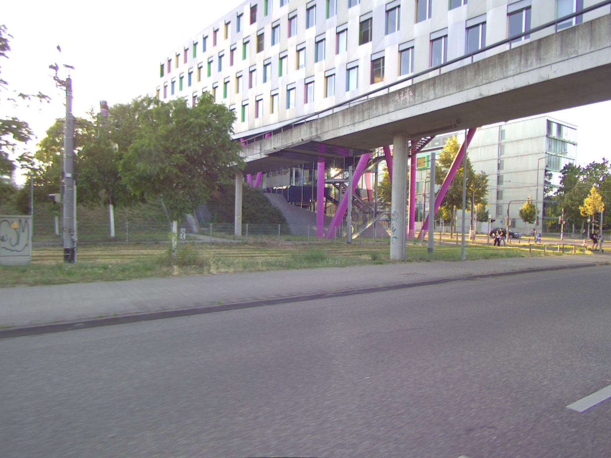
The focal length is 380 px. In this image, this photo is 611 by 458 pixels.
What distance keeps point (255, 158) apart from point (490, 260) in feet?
54.0

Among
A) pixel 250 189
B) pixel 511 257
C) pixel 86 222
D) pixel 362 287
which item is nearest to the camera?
pixel 362 287

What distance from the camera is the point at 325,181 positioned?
142ft

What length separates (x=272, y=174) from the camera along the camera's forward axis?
158 ft

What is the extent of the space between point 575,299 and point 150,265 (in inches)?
438

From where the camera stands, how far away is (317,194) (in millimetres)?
38239

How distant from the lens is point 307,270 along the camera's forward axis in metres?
12.0

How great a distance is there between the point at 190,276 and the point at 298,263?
15.2 feet

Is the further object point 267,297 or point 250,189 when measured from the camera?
point 250,189

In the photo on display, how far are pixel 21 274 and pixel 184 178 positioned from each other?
4.89 m

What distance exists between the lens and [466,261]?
58.0 ft

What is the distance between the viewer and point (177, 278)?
9.29 metres

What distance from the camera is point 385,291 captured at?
9.50 metres

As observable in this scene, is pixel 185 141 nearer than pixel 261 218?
Yes

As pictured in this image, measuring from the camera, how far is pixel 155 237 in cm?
2525

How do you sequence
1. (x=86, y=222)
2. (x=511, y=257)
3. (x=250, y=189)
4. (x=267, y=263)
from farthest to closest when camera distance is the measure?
1. (x=250, y=189)
2. (x=86, y=222)
3. (x=511, y=257)
4. (x=267, y=263)

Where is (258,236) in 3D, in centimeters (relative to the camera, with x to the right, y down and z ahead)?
(-402, 55, 3147)

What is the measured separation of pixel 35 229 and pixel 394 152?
25844mm

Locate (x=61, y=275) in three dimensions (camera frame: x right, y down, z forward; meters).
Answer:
(-5.86, 1.07, 8.71)

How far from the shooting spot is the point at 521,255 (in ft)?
75.2

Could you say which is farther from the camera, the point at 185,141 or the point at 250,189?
the point at 250,189

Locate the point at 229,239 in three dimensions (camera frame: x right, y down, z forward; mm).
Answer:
(-5225, 661, 25430)

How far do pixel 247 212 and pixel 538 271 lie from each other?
28.3 metres
